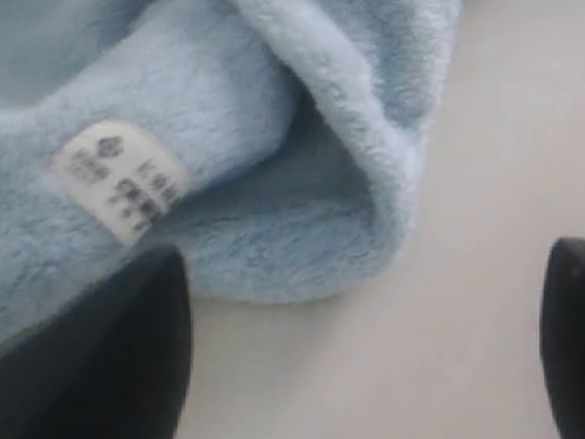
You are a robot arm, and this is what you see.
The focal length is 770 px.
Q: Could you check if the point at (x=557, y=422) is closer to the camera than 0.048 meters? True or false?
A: false
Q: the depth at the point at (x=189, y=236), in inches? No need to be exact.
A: 8 inches
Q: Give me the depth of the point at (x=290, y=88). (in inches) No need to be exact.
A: 8 inches
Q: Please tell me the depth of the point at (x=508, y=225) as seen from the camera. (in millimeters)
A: 225 millimeters
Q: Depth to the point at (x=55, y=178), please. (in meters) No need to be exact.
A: 0.18 meters
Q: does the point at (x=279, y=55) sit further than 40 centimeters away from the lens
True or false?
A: false
